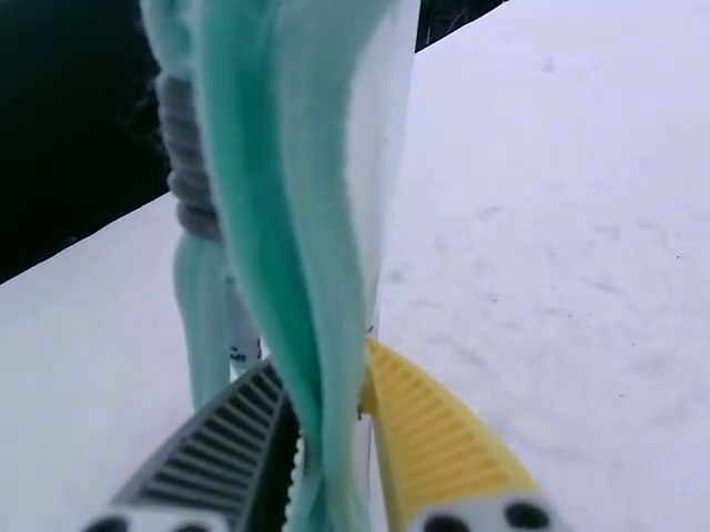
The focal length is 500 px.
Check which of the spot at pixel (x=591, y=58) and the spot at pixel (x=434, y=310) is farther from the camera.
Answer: the spot at pixel (x=591, y=58)
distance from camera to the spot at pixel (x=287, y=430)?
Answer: 10.3 cm
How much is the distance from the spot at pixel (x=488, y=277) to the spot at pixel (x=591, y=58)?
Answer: 33.3 cm
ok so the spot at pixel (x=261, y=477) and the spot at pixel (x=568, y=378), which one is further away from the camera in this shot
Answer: the spot at pixel (x=568, y=378)
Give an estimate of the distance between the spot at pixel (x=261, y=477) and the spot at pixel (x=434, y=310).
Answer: 22.8 cm
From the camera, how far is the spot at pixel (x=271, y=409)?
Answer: 10.3 cm
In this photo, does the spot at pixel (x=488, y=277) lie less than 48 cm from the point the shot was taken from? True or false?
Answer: true
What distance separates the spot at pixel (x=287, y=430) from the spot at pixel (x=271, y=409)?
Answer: 0.6 cm
